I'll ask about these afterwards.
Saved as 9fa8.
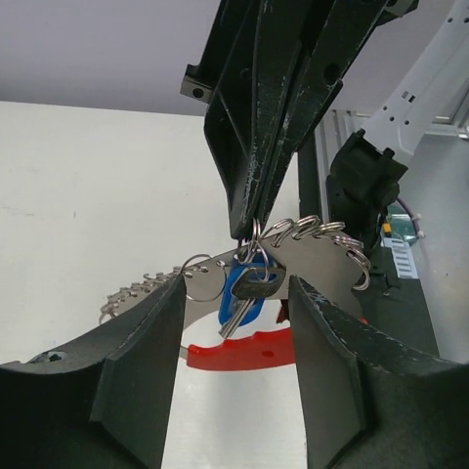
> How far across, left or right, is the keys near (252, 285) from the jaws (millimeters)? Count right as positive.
+8
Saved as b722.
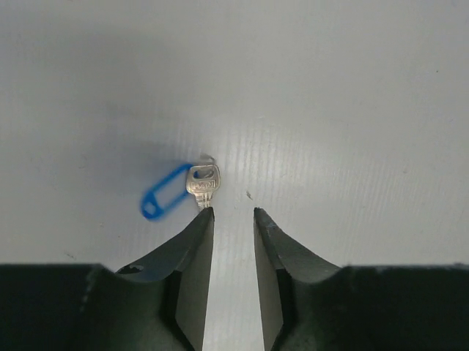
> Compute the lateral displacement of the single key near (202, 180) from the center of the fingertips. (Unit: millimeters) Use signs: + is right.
-22
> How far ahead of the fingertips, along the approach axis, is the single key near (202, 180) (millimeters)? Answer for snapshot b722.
47
